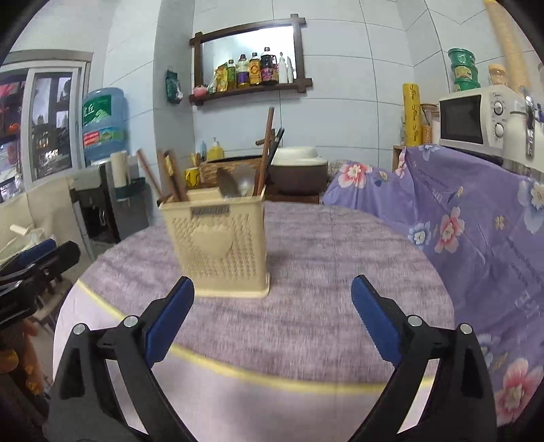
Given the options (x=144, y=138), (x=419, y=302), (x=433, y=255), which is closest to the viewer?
(x=419, y=302)

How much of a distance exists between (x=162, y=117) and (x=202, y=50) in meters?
0.61

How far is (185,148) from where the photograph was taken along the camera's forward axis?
1.17 meters

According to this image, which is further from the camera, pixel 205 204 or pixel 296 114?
pixel 296 114

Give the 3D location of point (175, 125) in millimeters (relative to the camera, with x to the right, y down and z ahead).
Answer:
(-570, -555, 1049)

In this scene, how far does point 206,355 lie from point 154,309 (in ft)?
0.58

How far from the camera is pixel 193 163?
1264 mm

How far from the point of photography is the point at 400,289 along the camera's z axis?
0.27m

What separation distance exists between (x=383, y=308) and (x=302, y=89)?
1230 millimetres

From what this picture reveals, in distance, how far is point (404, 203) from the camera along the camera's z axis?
0.74 m

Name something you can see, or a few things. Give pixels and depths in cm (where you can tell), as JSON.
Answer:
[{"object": "purple round table", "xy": [323, 306], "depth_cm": 27.1}, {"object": "floral cloth", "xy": [476, 221]}, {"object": "cream utensil holder", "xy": [221, 248], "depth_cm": 26.9}]

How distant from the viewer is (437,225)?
0.59 metres

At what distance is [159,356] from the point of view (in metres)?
0.06

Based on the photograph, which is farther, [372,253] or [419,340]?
[372,253]

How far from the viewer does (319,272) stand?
13.65 inches

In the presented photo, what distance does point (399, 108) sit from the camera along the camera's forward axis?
972 mm

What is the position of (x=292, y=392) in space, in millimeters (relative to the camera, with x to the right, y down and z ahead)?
(20, 173, 155)

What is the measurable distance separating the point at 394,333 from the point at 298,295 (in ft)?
0.80
